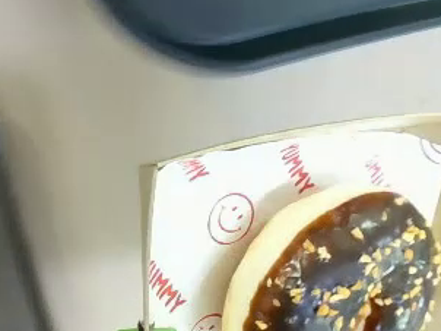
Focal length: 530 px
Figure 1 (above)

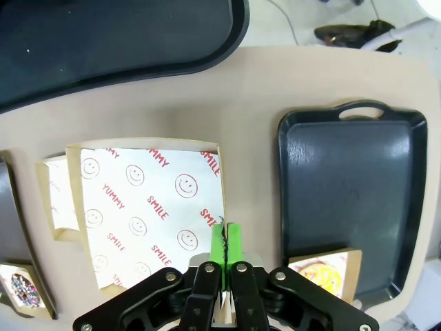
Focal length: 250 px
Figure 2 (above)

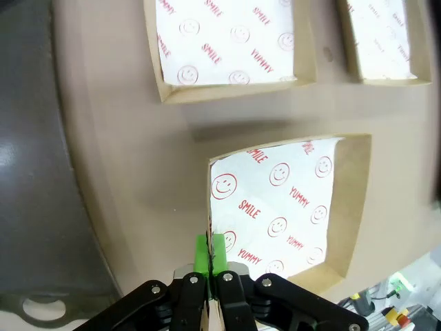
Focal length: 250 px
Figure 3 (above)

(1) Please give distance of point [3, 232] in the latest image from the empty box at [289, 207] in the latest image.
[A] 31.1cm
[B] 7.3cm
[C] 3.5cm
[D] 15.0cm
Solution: [A] 31.1cm
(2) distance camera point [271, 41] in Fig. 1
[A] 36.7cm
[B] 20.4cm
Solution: [A] 36.7cm
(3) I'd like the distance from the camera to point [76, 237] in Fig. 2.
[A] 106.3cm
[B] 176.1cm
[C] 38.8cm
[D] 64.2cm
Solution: [C] 38.8cm
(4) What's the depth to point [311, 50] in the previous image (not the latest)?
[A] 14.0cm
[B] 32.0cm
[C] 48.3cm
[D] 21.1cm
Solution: [B] 32.0cm
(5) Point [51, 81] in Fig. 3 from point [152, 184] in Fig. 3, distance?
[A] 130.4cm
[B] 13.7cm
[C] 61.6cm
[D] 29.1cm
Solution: [B] 13.7cm
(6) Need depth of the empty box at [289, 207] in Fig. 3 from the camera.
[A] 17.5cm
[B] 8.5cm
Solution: [A] 17.5cm
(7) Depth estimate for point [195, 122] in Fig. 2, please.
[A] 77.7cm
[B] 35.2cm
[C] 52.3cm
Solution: [B] 35.2cm
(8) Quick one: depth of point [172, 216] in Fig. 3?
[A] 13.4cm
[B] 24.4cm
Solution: [B] 24.4cm
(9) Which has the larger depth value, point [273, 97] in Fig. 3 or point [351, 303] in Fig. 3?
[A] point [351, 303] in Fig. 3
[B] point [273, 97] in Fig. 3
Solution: [A] point [351, 303] in Fig. 3
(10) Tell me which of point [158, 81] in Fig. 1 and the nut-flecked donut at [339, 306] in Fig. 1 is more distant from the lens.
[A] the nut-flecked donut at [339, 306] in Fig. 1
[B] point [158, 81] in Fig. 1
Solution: [B] point [158, 81] in Fig. 1
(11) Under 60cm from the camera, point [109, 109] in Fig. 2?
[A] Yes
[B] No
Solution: [A] Yes
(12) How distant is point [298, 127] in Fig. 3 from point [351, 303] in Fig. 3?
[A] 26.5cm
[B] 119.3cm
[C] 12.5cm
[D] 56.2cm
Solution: [D] 56.2cm
